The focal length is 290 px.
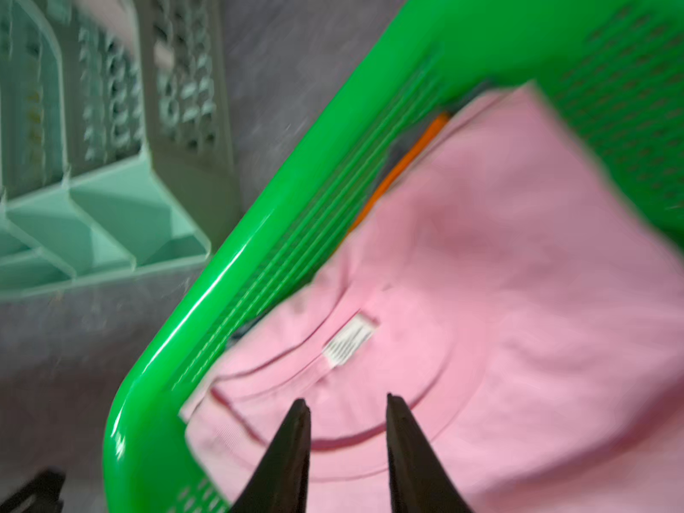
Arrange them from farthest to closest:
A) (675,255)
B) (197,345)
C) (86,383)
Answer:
(86,383)
(197,345)
(675,255)

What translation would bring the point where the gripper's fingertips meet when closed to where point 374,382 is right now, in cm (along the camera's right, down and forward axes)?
(1.9, 2.2, 8.1)

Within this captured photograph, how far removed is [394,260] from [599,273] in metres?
0.09

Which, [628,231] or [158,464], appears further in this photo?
[158,464]

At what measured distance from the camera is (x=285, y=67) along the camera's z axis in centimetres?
26.2

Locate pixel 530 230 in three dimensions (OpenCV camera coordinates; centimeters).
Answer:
(9.2, -1.2, 14.0)

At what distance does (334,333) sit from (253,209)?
0.281 feet

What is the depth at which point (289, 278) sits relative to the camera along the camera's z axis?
0.18m

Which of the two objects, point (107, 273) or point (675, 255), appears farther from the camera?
point (107, 273)

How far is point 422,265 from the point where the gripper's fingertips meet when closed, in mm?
91

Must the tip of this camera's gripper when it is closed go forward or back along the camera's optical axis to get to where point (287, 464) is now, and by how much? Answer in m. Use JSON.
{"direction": "back", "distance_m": 0.027}

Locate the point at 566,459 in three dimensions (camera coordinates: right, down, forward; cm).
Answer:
(10.6, 8.9, 13.6)

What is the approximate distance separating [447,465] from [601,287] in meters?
0.12

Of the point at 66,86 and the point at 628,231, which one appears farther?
the point at 66,86

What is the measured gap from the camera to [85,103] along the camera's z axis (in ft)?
0.76

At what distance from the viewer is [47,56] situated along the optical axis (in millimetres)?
276

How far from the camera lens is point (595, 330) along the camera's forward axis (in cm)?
13.2

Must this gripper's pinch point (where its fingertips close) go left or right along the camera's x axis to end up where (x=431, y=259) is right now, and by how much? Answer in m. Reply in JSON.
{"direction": "right", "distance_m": 0.048}

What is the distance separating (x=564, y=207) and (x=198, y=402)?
23.8cm

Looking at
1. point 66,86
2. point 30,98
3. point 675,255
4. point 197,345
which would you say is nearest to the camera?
point 675,255

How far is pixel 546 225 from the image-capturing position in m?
0.14

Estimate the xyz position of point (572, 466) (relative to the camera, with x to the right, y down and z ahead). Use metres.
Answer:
(0.107, 0.091, 0.134)

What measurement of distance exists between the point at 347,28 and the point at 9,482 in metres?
0.63

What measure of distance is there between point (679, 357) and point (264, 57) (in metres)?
0.34

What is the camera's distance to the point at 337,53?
0.25 metres

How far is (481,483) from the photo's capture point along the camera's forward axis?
0.504 ft

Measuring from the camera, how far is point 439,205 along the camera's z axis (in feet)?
0.51
